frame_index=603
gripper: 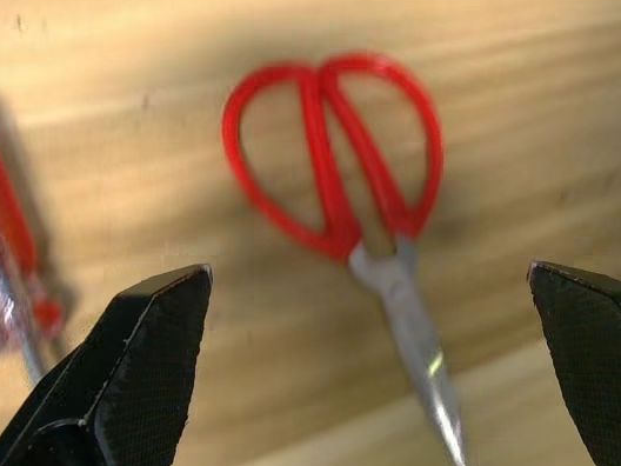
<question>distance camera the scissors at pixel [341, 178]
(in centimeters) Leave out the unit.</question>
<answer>20.1</answer>
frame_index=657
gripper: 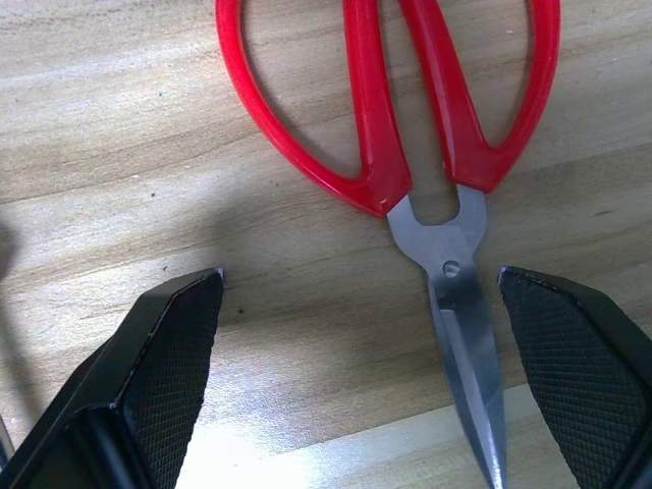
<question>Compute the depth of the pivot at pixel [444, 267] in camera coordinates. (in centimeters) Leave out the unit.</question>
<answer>10.6</answer>
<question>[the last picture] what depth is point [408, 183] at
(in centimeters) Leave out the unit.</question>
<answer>10.5</answer>
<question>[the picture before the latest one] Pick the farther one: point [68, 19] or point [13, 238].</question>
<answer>point [68, 19]</answer>
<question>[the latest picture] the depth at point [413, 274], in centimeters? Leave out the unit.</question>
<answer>11.1</answer>
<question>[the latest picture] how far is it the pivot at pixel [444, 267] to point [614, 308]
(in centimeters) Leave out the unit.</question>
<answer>4.0</answer>
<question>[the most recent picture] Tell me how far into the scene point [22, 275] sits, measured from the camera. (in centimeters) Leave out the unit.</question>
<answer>10.2</answer>
